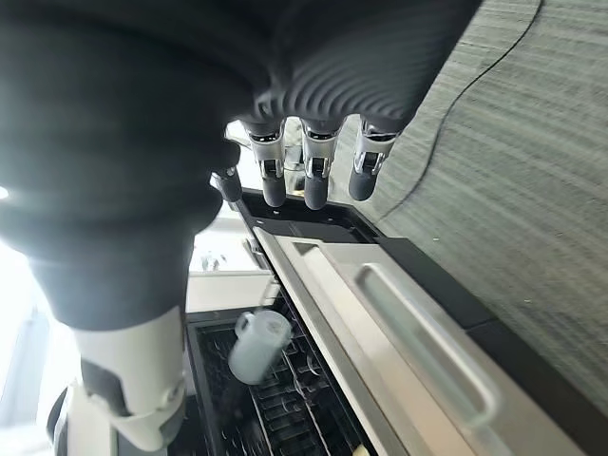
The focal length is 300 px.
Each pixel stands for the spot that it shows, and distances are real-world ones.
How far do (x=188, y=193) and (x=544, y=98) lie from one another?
80.0cm

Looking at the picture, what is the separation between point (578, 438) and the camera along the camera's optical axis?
0.171m

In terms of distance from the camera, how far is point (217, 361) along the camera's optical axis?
17.42 inches

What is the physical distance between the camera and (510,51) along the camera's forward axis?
2.105 ft

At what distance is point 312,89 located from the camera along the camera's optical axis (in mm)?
73

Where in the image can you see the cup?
(258,345)

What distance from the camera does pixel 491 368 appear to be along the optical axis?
0.194 metres

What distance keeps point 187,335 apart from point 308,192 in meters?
0.371

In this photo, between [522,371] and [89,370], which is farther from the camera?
[522,371]

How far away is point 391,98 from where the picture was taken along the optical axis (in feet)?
0.260

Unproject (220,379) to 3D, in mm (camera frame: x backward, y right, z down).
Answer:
(-429, -99, 195)

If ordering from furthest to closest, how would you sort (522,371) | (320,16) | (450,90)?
(450,90)
(522,371)
(320,16)

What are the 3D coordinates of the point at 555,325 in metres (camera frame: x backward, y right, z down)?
(-0.575, 0.512, 0.158)

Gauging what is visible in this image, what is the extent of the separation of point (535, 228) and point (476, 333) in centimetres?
54.1

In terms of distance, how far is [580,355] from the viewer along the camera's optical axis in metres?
0.543

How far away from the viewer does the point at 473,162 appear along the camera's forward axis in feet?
2.322

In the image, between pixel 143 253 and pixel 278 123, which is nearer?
pixel 143 253

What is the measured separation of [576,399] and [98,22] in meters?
0.293
